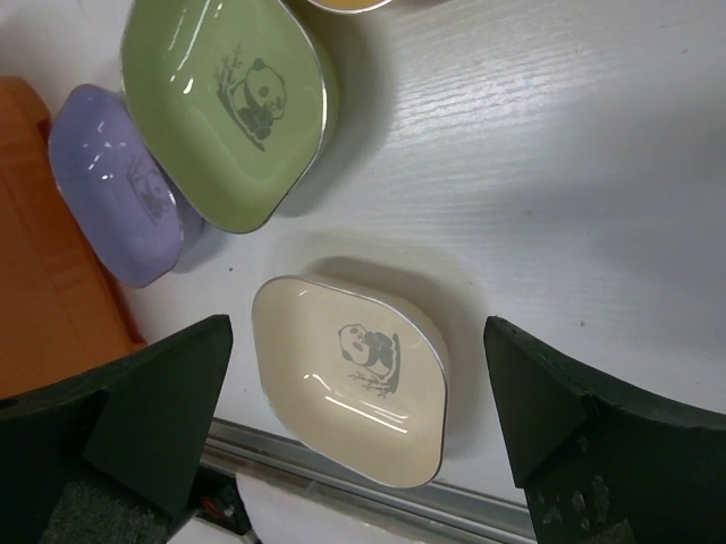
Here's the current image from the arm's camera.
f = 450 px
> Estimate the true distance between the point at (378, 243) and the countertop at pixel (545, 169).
Somewhere around 10.4cm.
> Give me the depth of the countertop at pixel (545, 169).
Maybe 20.4cm.
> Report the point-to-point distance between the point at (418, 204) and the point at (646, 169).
10.8cm
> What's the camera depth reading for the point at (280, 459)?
That's 43.5cm.
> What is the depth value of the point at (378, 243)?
The camera is 26.9cm from the point at (378, 243).
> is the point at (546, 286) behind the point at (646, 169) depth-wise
yes
